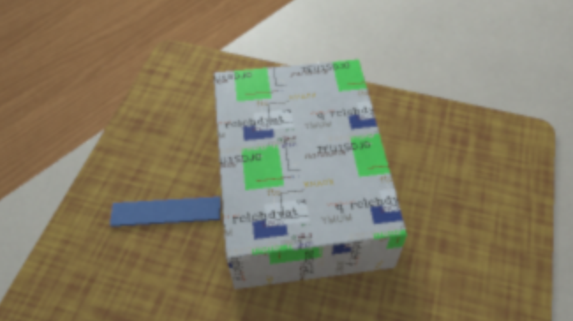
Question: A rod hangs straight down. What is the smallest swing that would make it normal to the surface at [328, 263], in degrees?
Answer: 90

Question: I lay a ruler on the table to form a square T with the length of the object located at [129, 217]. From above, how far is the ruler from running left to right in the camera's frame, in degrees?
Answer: 88

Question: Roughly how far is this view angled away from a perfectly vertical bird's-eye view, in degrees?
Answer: 34

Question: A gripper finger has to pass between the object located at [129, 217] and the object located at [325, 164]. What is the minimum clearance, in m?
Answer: 0.006

